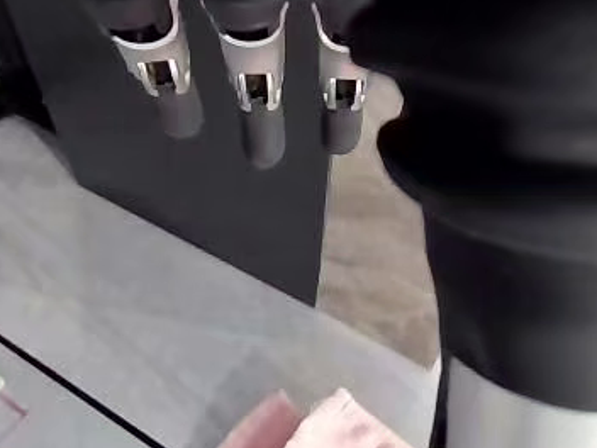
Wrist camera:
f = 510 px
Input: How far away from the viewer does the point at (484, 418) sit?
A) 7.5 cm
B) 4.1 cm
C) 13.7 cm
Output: A
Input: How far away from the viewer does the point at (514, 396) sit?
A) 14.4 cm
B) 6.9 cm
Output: B
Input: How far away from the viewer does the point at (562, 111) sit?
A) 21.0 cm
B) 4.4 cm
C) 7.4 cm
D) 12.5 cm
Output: B
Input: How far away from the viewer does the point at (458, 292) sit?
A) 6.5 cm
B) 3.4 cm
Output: A
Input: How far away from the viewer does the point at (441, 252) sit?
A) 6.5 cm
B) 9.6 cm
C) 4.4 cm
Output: A
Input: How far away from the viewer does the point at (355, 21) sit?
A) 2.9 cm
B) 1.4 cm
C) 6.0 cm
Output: C
